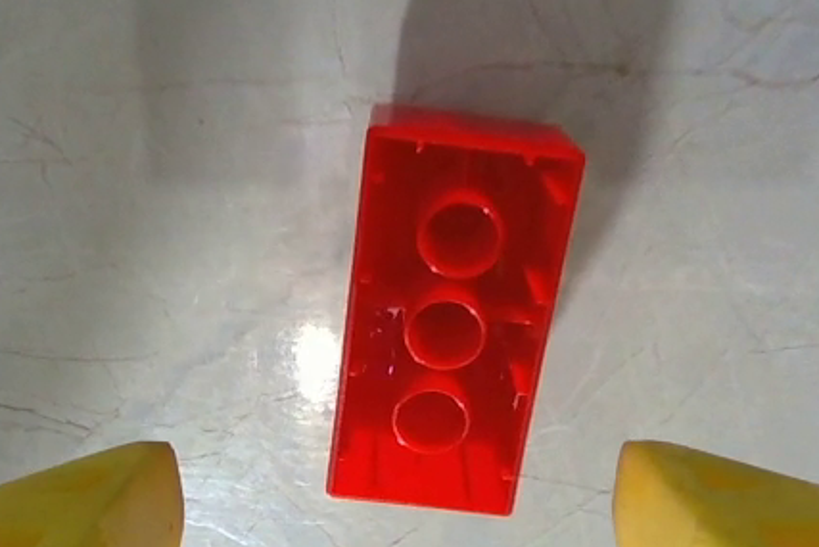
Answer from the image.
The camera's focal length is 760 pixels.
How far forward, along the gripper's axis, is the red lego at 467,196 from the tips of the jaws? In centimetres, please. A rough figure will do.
The red lego at 467,196 lies ahead of the gripper tips, along the gripper axis, by 3 centimetres.
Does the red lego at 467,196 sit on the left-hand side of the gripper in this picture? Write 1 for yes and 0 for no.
0
